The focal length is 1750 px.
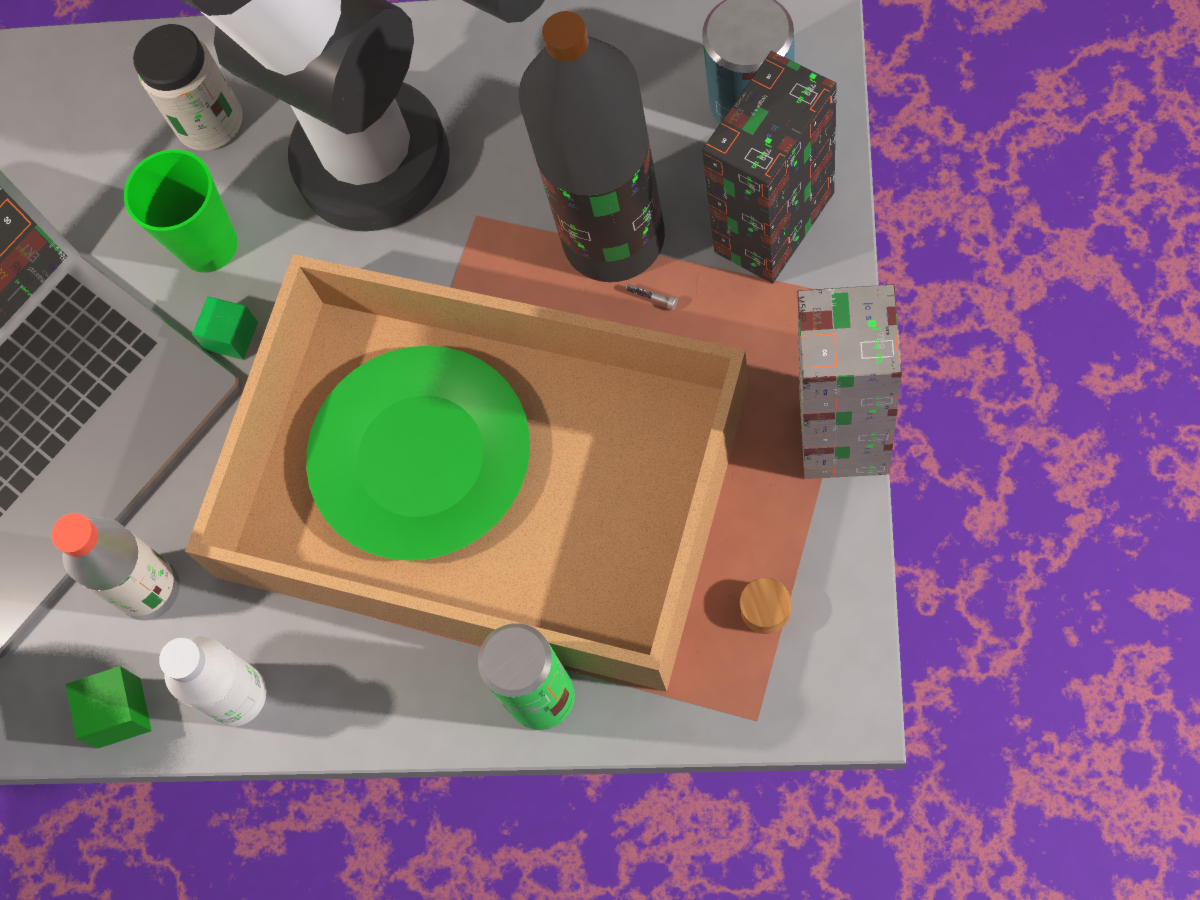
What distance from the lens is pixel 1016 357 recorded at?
2.382m

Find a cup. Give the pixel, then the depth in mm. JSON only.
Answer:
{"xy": [175, 200], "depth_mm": 1495}

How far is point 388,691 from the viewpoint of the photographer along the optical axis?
1373mm

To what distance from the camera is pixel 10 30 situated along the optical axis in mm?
1628

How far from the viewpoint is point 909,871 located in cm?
217.1

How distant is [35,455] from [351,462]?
27.1cm

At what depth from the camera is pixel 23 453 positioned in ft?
4.806

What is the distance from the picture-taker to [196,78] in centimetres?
146.8

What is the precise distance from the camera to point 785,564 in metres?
1.369

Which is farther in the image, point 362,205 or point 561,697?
point 362,205

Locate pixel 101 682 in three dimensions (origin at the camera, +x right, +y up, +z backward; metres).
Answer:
(-0.386, -0.180, -1.355)

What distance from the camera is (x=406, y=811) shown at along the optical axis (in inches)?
89.33

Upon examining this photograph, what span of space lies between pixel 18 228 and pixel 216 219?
0.165 metres

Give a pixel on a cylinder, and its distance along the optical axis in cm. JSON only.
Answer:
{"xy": [765, 605], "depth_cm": 133.7}

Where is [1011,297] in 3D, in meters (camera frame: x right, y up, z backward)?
(0.568, 0.210, -2.412)

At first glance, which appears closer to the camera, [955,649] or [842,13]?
[842,13]

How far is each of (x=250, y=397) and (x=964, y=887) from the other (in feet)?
3.962

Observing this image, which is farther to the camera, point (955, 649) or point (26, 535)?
point (955, 649)

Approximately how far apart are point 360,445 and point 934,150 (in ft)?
4.363
